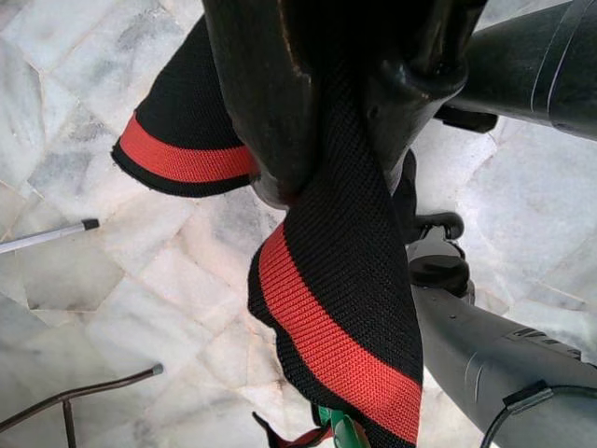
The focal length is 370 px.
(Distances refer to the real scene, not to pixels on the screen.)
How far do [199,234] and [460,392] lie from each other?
68.9 centimetres

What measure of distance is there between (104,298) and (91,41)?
2.028 feet

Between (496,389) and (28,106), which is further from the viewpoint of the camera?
(28,106)

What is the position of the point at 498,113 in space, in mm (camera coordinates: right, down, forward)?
(189, -111, 345)

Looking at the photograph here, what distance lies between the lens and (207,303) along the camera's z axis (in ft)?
3.079

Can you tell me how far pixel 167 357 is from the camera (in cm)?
100.6

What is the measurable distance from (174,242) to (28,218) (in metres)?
0.394

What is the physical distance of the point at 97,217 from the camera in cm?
90.6

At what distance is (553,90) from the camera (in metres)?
0.263

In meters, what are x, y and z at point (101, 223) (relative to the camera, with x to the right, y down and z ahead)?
(-0.489, -0.018, 0.909)

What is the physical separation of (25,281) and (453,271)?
42.21 inches

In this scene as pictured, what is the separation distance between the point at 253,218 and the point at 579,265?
72.5 centimetres

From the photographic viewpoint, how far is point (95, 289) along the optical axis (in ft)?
3.169

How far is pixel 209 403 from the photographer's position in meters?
1.048

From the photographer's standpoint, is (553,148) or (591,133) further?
(553,148)

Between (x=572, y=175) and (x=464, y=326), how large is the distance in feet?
1.959

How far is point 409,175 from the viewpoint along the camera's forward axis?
65.9 cm

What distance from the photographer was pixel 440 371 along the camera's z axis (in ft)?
1.171

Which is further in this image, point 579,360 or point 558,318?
point 558,318

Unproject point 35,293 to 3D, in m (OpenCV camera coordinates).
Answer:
(-0.712, 0.170, 0.991)

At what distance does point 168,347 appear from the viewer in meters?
0.996
